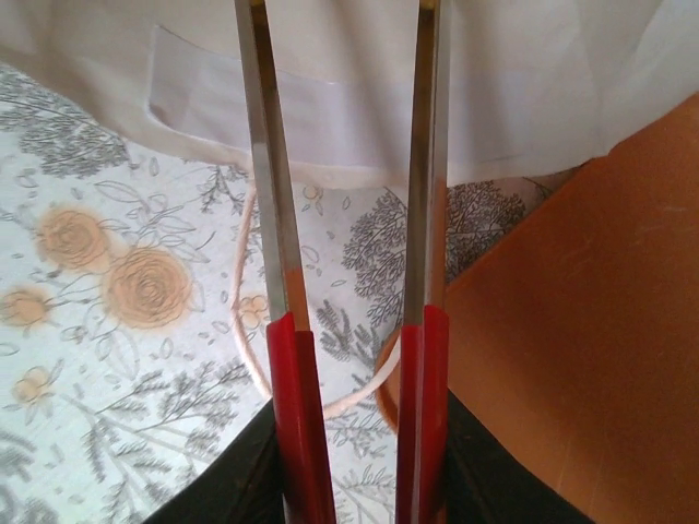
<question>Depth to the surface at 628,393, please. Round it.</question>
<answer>24 centimeters</answer>
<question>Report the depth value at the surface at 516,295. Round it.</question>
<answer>23 centimeters</answer>
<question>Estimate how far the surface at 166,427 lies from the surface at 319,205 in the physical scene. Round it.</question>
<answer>13 centimeters</answer>
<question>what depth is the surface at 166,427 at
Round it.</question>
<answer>21 centimeters</answer>
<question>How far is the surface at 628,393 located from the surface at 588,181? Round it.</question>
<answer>13 centimeters</answer>
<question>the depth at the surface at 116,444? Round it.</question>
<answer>20 centimeters</answer>
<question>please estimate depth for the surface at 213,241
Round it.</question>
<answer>21 centimeters</answer>
